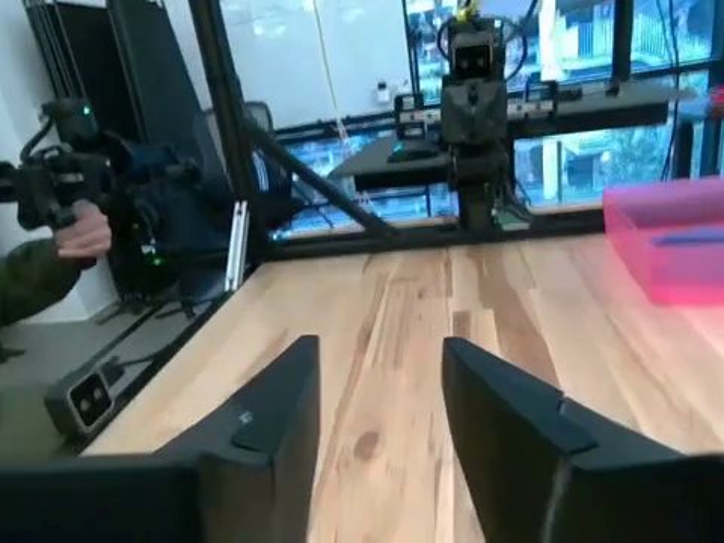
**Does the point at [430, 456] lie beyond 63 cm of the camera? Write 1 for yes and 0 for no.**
0

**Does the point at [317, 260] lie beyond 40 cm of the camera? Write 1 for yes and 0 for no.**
1

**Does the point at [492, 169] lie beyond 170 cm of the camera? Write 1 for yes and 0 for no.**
0

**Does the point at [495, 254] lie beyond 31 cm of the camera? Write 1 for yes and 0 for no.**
1

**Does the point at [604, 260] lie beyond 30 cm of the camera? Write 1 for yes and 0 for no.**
1

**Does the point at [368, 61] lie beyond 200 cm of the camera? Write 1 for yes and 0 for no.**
1

